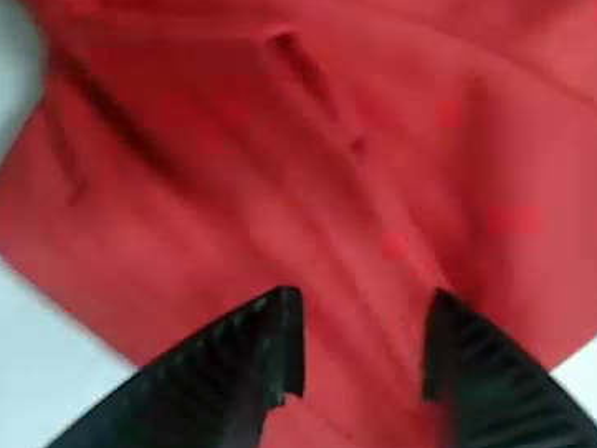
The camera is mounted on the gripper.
**how about the surface at (362, 162), is it farther than 31 centimetres from the camera
(yes/no)**
No

**how about the surface at (531, 257), is it farther than 20 centimetres from the camera
(yes/no)**
No

**how about the surface at (376, 210), is it farther than 7 centimetres from the camera
(yes/no)**
Yes

**how about the surface at (248, 174), is it farther than 6.8 centimetres from the camera
(yes/no)**
Yes

